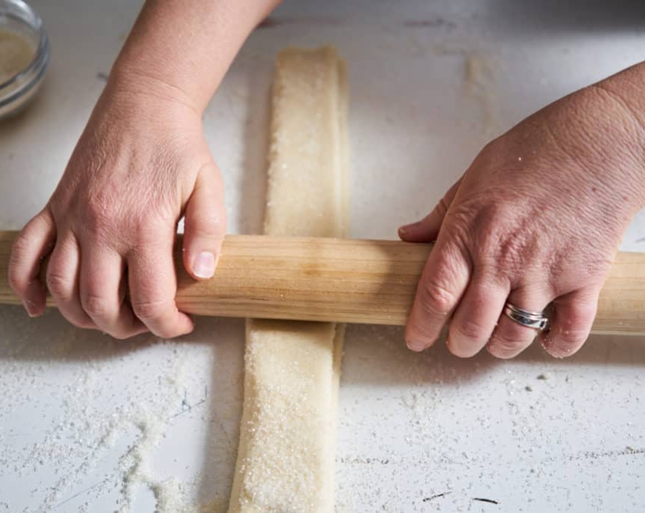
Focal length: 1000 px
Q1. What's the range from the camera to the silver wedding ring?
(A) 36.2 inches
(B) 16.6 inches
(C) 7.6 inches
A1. B

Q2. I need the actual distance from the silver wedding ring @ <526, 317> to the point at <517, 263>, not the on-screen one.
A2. 1.0 inches

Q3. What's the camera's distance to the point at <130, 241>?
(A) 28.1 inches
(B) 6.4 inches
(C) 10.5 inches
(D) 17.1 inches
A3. D

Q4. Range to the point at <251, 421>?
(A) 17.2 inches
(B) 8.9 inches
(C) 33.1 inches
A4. A

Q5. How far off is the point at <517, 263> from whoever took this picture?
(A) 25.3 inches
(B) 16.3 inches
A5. B

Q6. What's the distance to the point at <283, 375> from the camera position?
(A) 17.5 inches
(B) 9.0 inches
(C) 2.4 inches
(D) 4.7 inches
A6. A

